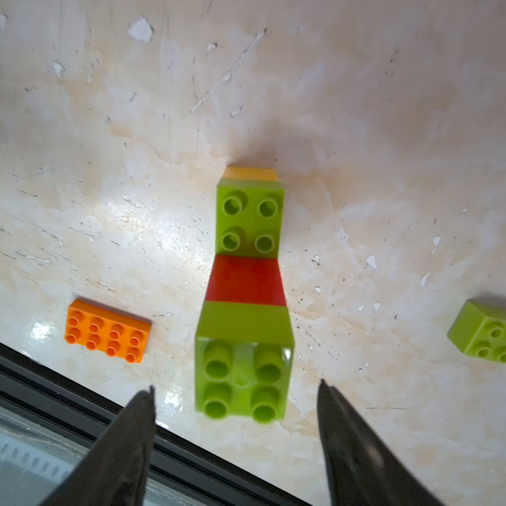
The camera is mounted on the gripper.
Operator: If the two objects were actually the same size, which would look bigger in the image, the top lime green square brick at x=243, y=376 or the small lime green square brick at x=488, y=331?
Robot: the top lime green square brick
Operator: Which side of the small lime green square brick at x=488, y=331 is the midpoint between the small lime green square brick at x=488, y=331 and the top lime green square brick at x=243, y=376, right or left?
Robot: left
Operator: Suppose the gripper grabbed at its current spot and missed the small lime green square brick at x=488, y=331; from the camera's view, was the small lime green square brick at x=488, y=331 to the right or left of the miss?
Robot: right
